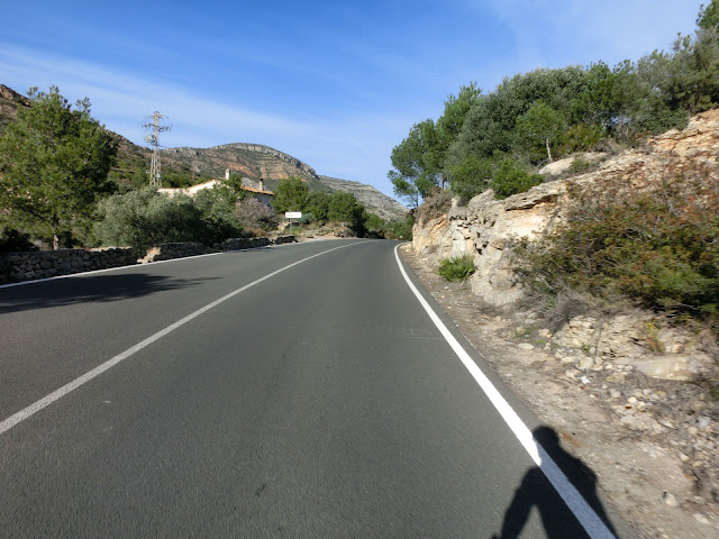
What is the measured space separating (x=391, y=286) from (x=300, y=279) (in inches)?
111

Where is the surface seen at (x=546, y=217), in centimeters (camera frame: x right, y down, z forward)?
(376, -105, 881)

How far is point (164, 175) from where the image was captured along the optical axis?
7356 cm

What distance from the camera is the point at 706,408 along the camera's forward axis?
11.9 ft

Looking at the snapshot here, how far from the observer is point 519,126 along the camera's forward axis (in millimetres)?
16984

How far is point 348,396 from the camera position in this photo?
4184 mm

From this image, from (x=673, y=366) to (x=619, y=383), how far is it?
0.50 m

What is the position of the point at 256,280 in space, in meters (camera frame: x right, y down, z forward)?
(-2.92, 0.30, 12.48)

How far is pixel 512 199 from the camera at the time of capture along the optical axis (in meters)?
10.3

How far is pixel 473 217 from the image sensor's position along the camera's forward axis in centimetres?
1345

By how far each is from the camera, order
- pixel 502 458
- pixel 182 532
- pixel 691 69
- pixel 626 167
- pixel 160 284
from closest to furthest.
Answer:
pixel 182 532
pixel 502 458
pixel 626 167
pixel 160 284
pixel 691 69

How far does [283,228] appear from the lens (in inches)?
2472

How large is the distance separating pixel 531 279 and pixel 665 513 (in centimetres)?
526

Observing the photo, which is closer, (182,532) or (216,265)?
(182,532)

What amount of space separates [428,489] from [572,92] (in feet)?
74.8

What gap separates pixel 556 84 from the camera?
21.4 m

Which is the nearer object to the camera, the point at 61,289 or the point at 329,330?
the point at 329,330

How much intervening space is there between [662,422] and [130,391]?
469 cm

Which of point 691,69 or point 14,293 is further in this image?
point 691,69

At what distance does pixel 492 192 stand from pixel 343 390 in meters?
11.0

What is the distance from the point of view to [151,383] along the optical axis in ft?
14.0

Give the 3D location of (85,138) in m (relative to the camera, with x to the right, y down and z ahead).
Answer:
(-18.85, -9.02, 30.23)

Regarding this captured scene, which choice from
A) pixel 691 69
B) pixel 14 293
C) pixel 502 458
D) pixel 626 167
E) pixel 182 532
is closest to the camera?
pixel 182 532
